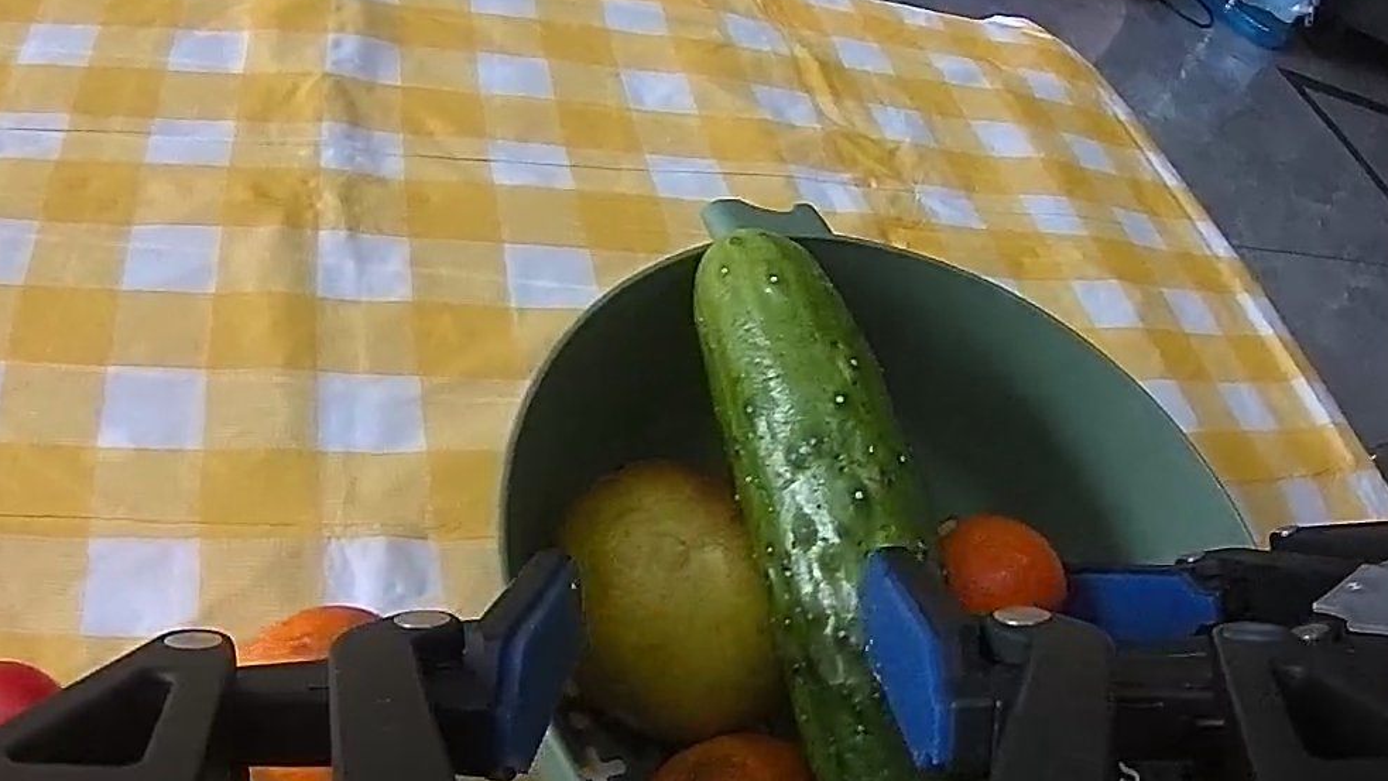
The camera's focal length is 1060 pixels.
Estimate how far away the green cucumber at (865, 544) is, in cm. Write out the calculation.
Physical size ≈ 3.5 cm
Edge pixels: (764, 571), (934, 527)
Size in pixels = √((934 − 764)² + (571 − 527)²) = 176 px
Depth = focal length × physical size ÷ size in pixels = 1060 × 3.5 ÷ 176 = 21.1 cm
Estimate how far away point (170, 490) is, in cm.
24.5
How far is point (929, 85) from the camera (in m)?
0.526
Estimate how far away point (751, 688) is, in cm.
22.0
